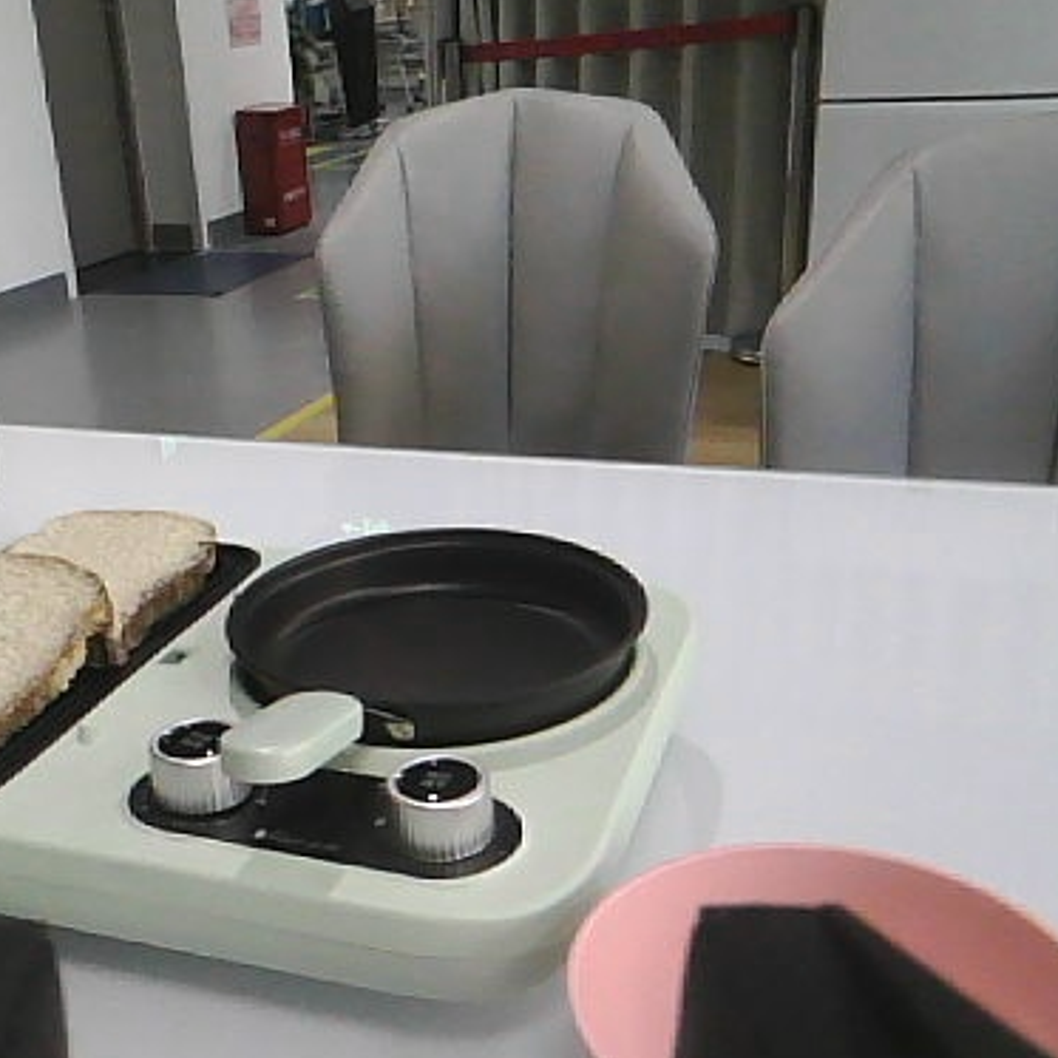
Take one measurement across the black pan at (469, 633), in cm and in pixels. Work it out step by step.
Real size: about 15.6 cm
Edges: (228, 636), (636, 636)
Size in the image = 636 - 228 = 408 px
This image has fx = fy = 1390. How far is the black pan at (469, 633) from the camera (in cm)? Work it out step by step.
Depth = focal length * real size / size in the image = 1390 * 15.6 / 408 = 53.1 cm
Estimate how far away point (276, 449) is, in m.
1.010
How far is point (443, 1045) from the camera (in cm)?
43.5
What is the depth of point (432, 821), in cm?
41.7
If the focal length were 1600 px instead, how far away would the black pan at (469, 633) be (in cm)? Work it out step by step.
Depth = focal length * real size / size in the image = 1600 * 15.6 / 408 = 61.2 cm
